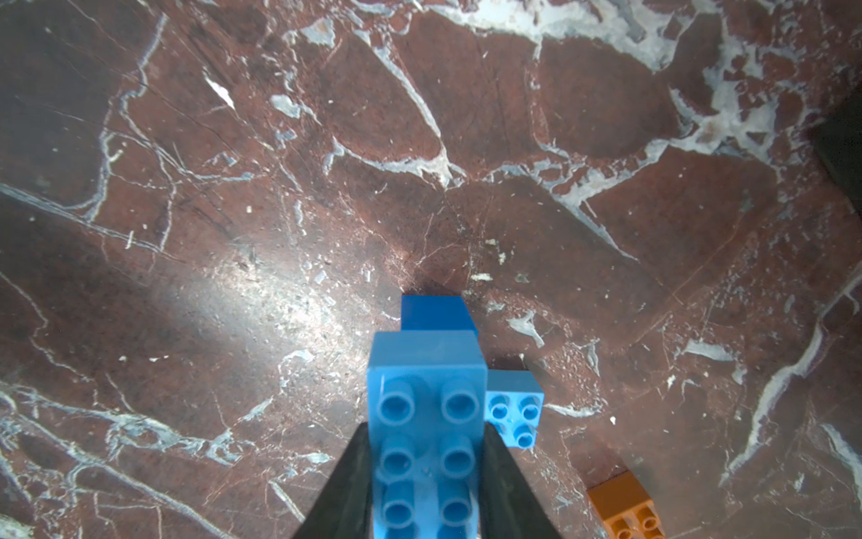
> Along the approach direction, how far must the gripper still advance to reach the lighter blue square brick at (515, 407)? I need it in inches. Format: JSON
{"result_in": 1.9}
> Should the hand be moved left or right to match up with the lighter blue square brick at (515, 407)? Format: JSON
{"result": "right"}
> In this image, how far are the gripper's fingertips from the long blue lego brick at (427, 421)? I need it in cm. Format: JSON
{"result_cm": 2.0}
